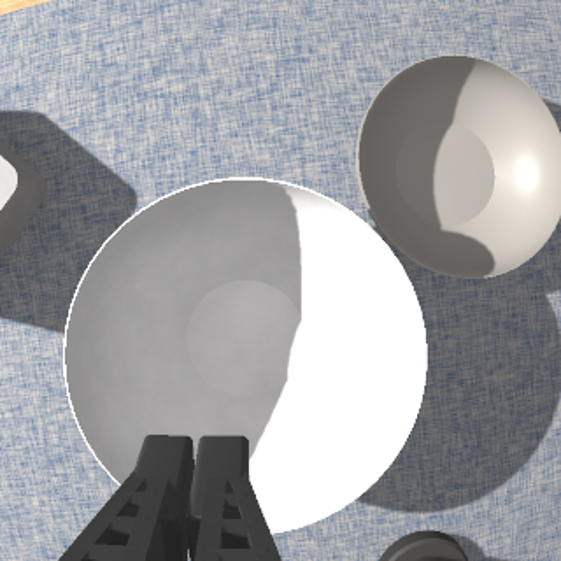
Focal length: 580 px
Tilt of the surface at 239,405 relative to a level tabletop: 38°
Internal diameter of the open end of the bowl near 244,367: 0.23 metres
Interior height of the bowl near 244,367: 0.12 metres
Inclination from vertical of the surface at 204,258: 45°
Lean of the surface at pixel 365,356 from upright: 37°
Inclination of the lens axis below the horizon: 86°
